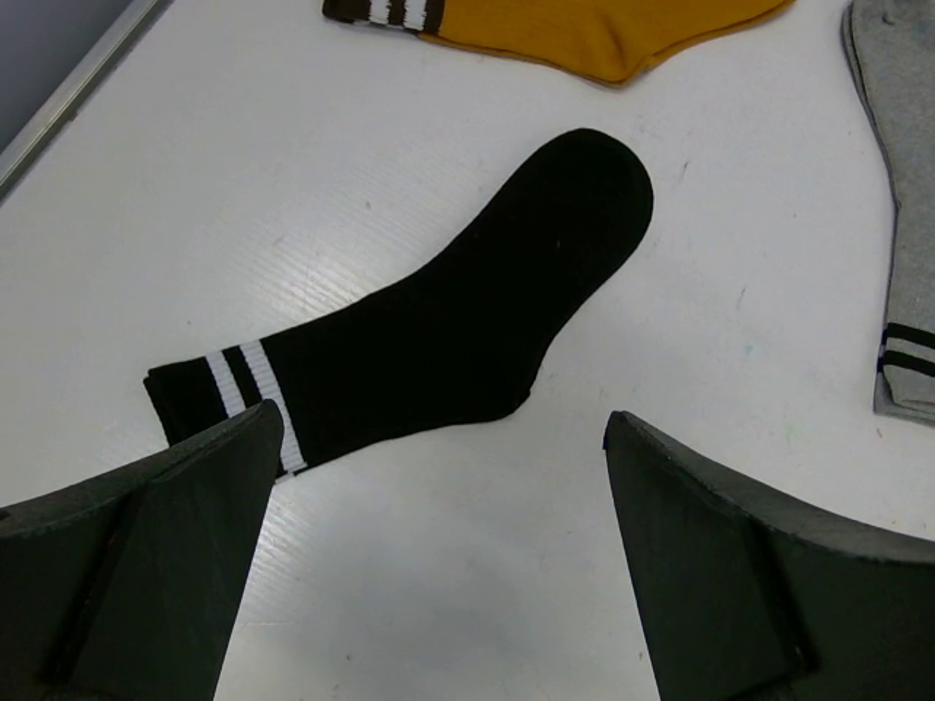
[request] If a tracker's offset is estimated x minus true x (rightward positive), and it put the estimate on the mustard-yellow sock at (602, 40) when the truth was the partly black sock at (443, 349), is the offset positive or negative?
[reply] positive
[request] If the robot pushed the partly black sock at (443, 349) sideways toward the mustard-yellow sock at (602, 40), would it push to the right or left, as seen by the camera?
[reply] right
